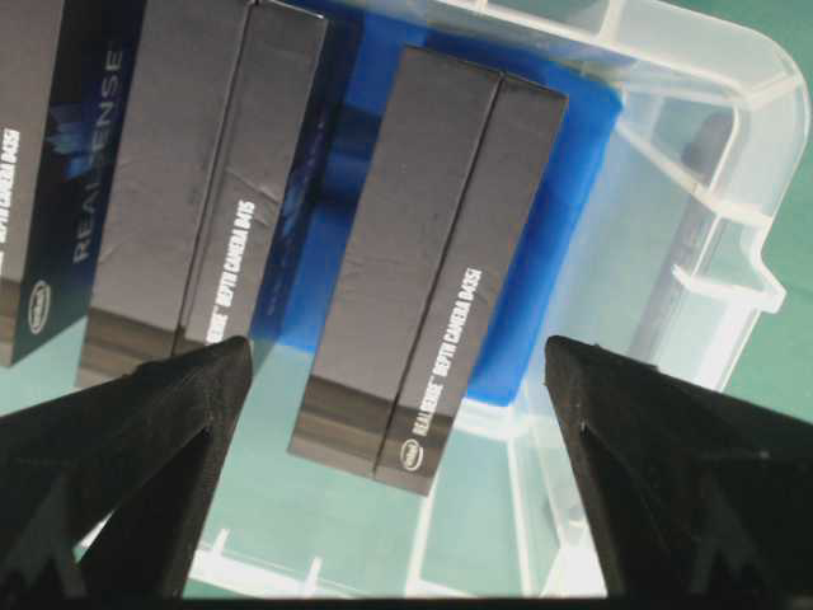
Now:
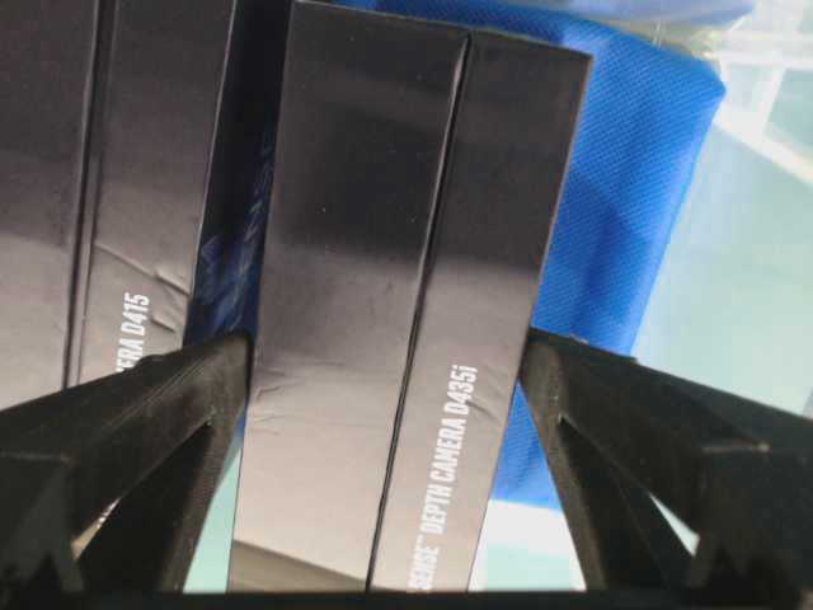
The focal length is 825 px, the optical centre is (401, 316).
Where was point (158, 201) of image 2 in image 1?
[266, 145]
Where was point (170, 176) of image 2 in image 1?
[275, 131]
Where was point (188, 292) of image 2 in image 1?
[279, 203]
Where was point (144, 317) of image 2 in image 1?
[250, 216]
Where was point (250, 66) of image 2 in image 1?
[323, 70]
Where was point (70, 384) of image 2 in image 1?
[197, 258]
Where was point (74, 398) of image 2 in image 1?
on the gripper
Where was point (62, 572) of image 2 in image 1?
on the gripper
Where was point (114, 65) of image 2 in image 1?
[249, 63]
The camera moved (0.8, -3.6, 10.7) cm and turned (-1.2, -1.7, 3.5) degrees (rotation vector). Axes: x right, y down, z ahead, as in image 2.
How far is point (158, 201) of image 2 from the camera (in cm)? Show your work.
Same point in image 1: (266, 145)
Lens distortion: small
Without the rotation = (266, 145) rotated by (1.2, 1.7, -3.5) degrees = (280, 136)
Shift in x = 280 - 158 = 122 px
Pixels from centre = 280 - 401 = -121 px
Depth = (focal length * move right - pixels from centre * move ahead) / shift = (825 * 0.8 - (-121) * 10.7) / 122 = (660 - (-1294.7)) / 122 = 1954.7 / 122 = 16.0 cm
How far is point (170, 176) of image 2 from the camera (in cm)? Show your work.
Same point in image 1: (275, 131)
Lens distortion: small
Without the rotation = (275, 131) rotated by (1.2, 1.7, -3.5) degrees = (288, 121)
Shift in x = 288 - 170 = 118 px
Pixels from centre = 288 - 401 = -113 px
Depth = (focal length * move right - pixels from centre * move ahead) / shift = (825 * 0.8 - (-113) * 10.7) / 118 = (660 - (-1209.1)) / 118 = 1869.1 / 118 = 15.8 cm
